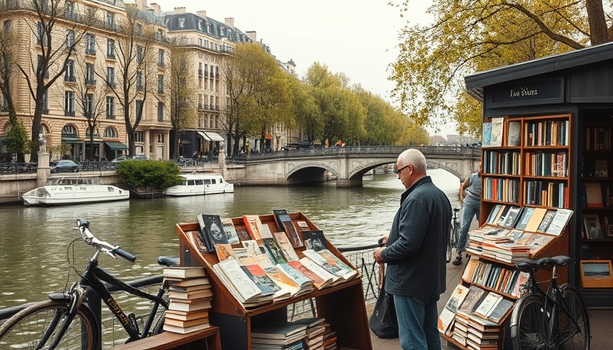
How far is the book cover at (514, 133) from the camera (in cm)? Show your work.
Endpoints: (514, 121), (514, 146)
Real size ~ 26.7 cm
Size in pixels = 146 - 121 = 25 px
Focal length ~ 660 px
Depth = focal length * real size / size in pixels = 660 * 26.7 / 25 = 704.9 cm
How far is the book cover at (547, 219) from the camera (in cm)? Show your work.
Endpoints: (552, 209), (540, 232)
Real size ~ 24.9 cm
Size in pixels = sqrt((552 - 540)**2 + (232 - 209)**2) = 26 px
Depth = focal length * real size / size in pixels = 660 * 24.9 / 26 = 632.1 cm
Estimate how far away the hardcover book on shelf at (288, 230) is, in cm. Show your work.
Endpoints: (276, 209), (297, 248)
Real size ~ 33.6 cm
Size in pixels = sqrt((297 - 276)**2 + (248 - 209)**2) = 44 px
Depth = focal length * real size / size in pixels = 660 * 33.6 / 44 = 504.0 cm
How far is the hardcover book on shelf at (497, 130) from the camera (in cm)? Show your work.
Endpoints: (497, 117), (496, 146)
Real size ~ 31.2 cm
Size in pixels = sqrt((497 - 496)**2 + (146 - 117)**2) = 29 px
Depth = focal length * real size / size in pixels = 660 * 31.2 / 29 = 710.1 cm
